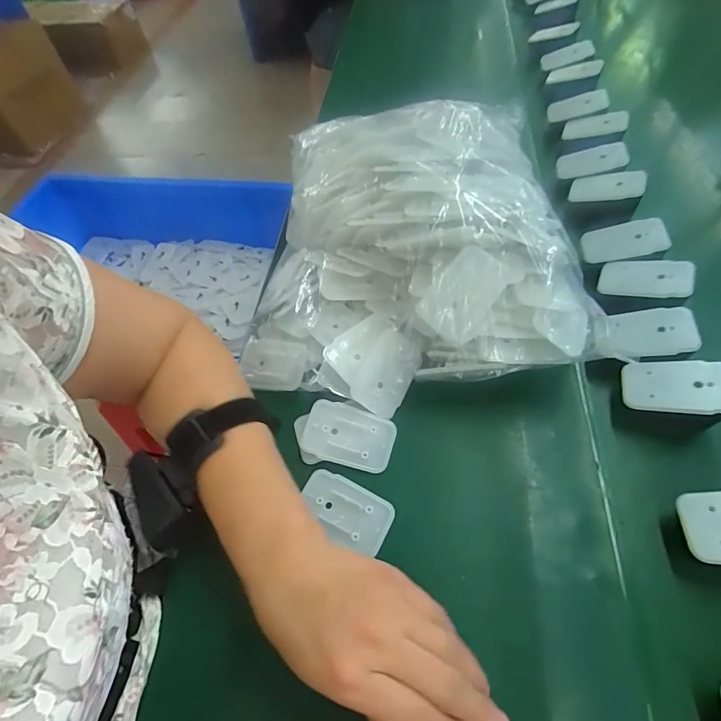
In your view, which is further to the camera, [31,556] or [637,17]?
[637,17]

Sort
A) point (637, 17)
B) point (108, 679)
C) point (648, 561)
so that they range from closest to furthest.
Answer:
point (108, 679) → point (648, 561) → point (637, 17)

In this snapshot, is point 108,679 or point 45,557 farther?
point 108,679

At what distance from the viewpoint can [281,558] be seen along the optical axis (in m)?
0.242

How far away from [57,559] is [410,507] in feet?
0.690

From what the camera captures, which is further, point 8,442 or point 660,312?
point 660,312

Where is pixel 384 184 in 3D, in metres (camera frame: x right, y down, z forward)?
(0.020, -0.147, 0.358)

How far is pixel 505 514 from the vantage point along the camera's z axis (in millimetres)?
296

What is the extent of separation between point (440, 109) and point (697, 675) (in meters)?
0.458

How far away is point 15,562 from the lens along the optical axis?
0.534 ft

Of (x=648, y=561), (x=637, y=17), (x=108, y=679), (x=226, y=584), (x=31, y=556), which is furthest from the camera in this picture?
(x=637, y=17)

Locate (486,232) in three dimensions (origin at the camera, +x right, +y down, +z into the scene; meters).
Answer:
(0.093, -0.094, 0.317)

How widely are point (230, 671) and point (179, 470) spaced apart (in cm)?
14.4

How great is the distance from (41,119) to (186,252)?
5.169 ft

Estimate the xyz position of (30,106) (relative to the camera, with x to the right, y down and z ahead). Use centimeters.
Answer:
(-131.2, -101.1, 170.9)

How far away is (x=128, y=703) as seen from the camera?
251 mm

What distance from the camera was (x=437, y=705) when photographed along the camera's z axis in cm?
20.5

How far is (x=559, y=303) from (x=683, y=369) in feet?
0.340

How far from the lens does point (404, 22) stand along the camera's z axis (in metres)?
0.896

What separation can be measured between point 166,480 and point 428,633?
0.188 meters

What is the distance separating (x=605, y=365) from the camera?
342mm

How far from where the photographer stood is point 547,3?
0.693m

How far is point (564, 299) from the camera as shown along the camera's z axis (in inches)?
12.16
